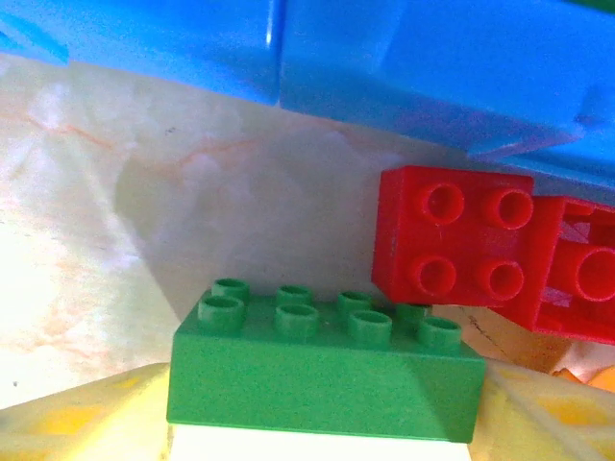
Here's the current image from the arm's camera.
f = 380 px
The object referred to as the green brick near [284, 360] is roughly 6.3 centimetres long.
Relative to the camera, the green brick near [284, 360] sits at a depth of 7.3 centimetres.
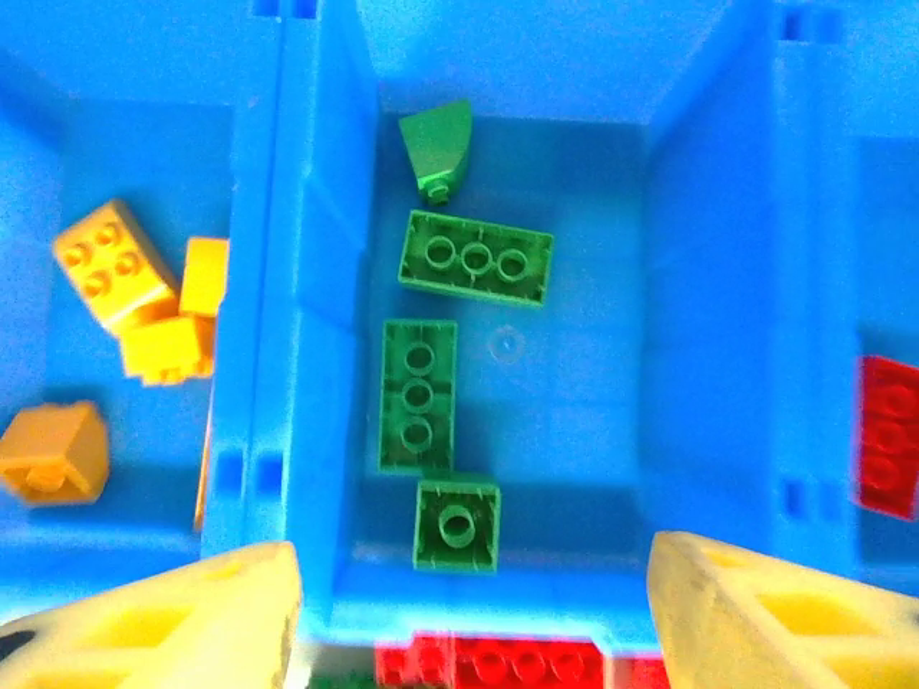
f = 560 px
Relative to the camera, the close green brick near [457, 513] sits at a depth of 21.3 centimetres.
